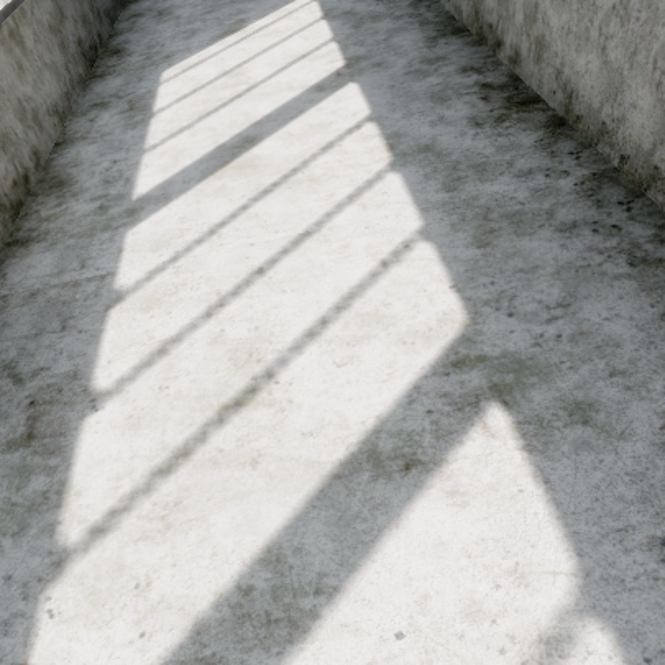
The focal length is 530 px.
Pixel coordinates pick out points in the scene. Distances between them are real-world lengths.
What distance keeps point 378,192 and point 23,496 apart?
90.6 inches

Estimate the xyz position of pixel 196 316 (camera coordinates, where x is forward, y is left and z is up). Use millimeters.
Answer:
(2447, 647, 67)

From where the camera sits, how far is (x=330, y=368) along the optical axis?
6.88 feet

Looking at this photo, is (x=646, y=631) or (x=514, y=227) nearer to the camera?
(x=646, y=631)

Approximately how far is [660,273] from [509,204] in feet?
2.53

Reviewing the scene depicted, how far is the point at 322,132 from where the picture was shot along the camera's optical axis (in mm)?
3712

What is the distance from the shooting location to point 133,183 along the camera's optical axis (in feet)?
11.7

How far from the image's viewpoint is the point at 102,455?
74.3 inches

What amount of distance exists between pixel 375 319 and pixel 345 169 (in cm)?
134

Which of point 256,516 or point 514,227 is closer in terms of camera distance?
point 256,516

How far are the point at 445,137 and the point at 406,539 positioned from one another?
8.51ft

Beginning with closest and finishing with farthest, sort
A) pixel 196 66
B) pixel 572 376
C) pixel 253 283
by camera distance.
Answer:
pixel 572 376 → pixel 253 283 → pixel 196 66

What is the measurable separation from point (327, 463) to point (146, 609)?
2.41 ft

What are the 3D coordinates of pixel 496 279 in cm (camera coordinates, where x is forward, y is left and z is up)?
(238, -68, 20)

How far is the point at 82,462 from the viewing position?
1.87m

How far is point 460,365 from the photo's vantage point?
6.68 feet

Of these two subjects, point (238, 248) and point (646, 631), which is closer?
point (646, 631)

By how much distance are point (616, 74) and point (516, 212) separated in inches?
30.8

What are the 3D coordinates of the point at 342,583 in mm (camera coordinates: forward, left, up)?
(1451, -28, -732)

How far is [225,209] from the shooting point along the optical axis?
10.3 feet

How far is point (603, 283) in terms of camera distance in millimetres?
2278

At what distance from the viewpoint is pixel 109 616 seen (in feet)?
4.68

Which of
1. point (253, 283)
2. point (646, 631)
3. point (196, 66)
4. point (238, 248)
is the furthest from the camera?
point (196, 66)
